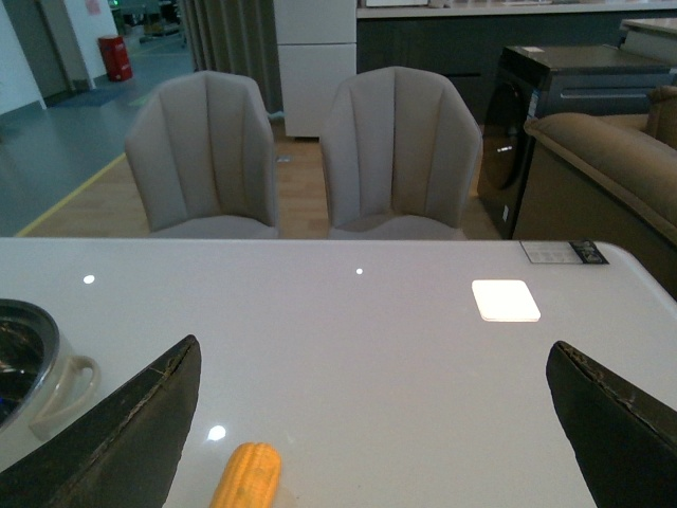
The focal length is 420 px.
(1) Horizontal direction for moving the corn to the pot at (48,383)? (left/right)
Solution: left
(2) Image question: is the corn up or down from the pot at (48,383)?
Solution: down
